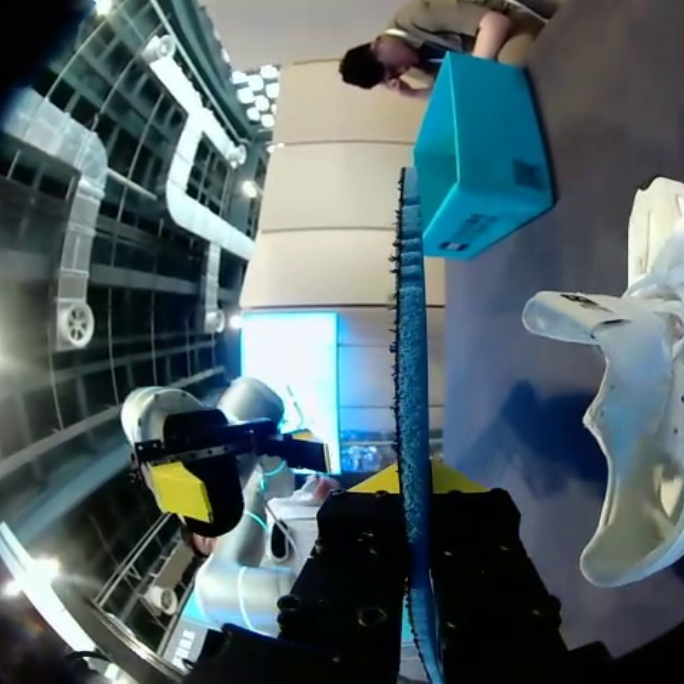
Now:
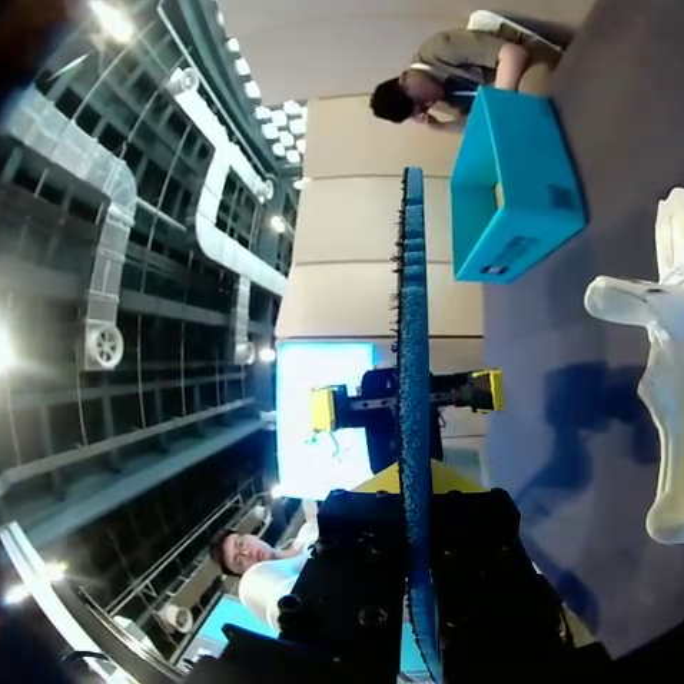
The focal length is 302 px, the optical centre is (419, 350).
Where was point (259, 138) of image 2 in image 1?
[234, 102]
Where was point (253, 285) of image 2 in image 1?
[223, 252]
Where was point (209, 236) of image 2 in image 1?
[180, 204]
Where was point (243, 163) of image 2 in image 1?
[217, 129]
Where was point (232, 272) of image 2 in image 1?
[202, 239]
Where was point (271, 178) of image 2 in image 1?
[244, 142]
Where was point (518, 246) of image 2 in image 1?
[478, 224]
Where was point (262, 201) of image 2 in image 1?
[234, 166]
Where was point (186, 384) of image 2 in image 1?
[157, 356]
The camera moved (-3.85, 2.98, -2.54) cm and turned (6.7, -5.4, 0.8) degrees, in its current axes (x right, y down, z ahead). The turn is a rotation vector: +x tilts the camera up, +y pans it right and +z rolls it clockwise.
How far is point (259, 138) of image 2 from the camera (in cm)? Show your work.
Match in image 1: (234, 102)
Lens distortion: too large to triangulate
Estimated depth: about 427.7 cm
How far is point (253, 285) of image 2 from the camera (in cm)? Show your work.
Match in image 1: (223, 252)
Lens distortion: too large to triangulate
Estimated depth: about 542.5 cm
